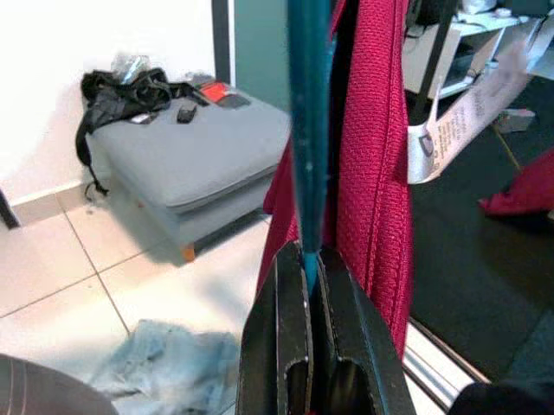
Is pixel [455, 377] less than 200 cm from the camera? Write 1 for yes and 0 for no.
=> 1
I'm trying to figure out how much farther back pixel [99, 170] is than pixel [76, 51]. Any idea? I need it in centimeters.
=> Compared with pixel [76, 51], pixel [99, 170] is farther from the lens by 20.1 cm.
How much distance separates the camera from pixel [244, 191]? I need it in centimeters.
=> Pixel [244, 191] is at a depth of 94.8 cm.
